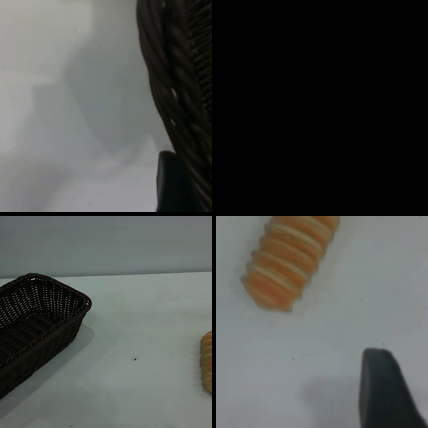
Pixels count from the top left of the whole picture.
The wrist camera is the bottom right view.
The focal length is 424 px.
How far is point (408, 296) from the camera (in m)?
0.418
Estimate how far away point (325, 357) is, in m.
0.405
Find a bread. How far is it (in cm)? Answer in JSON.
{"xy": [294, 240], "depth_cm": 39.0}
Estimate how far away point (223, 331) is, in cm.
41.4
